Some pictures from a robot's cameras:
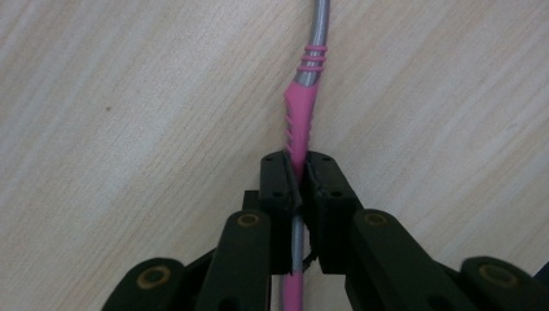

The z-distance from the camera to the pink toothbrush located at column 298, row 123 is 89 millimeters.
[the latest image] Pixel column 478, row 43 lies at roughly 108 millimeters from the camera.
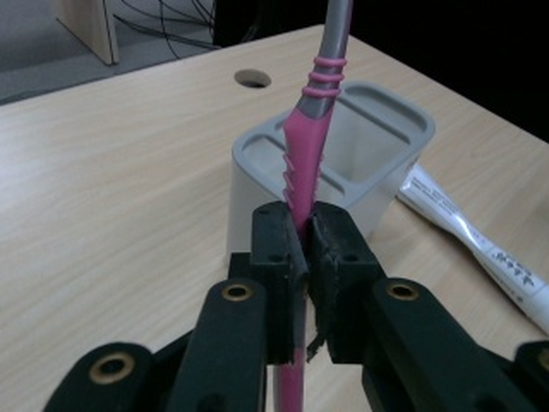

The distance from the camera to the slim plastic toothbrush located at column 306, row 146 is 92 millimeters.
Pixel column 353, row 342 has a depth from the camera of 79 millimeters.
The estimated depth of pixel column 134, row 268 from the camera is 273 millimeters.
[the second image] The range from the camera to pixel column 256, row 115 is 433 millimeters.
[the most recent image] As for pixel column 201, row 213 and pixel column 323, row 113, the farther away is pixel column 201, row 213.
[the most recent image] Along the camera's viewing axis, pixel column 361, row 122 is 275 millimeters out.
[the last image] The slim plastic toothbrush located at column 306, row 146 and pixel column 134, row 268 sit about 222 millimeters from each other.
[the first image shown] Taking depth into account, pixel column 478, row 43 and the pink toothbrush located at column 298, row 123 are 81 millimeters apart.
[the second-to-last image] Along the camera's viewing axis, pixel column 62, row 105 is 99 millimeters out.
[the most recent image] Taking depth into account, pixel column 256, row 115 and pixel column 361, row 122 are 185 millimeters apart.
